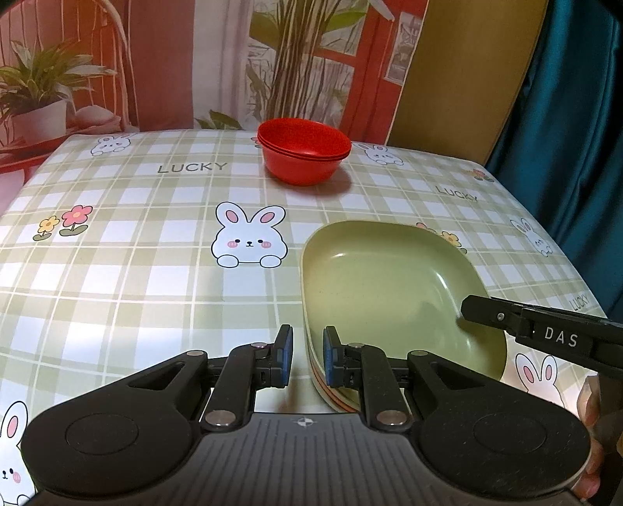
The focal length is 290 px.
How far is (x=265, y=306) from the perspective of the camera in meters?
0.219

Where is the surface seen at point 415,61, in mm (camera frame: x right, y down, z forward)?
(200, -361, 420)

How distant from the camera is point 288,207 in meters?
0.311

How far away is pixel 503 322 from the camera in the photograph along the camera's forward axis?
0.515ft

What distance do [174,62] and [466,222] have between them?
0.510 meters

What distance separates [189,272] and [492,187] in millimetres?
560

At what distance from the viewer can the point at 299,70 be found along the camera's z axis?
42.1 centimetres

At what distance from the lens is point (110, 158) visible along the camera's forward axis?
332 mm

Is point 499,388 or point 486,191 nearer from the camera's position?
point 499,388

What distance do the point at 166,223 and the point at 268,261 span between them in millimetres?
109

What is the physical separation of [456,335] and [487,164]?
618 mm

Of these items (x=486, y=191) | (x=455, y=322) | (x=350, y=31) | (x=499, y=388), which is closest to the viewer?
(x=499, y=388)

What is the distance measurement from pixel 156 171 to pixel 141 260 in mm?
154

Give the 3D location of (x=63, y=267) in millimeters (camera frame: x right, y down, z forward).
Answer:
(-220, 7, 199)

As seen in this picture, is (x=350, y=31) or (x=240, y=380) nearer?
(x=240, y=380)

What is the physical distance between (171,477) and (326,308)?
0.548ft

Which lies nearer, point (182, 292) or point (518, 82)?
point (182, 292)

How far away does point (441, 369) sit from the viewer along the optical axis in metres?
0.082

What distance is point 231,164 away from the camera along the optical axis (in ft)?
1.171

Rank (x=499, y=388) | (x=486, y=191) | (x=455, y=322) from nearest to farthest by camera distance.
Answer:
(x=499, y=388)
(x=455, y=322)
(x=486, y=191)

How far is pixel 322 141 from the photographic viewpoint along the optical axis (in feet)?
1.207

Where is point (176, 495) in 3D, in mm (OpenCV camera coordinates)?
(-22, 41, 35)

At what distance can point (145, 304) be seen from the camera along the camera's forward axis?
19.8cm
